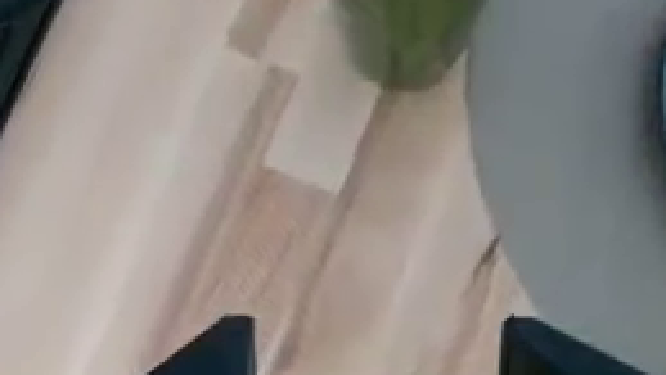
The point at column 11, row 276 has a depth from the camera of 434 mm.
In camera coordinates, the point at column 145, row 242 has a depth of 432 mm.
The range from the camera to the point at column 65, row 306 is 429 mm.
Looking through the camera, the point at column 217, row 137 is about 439 mm away.
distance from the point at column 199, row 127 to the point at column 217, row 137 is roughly 11 mm
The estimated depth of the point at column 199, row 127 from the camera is 440 mm.
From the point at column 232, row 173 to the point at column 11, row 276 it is 129 mm.
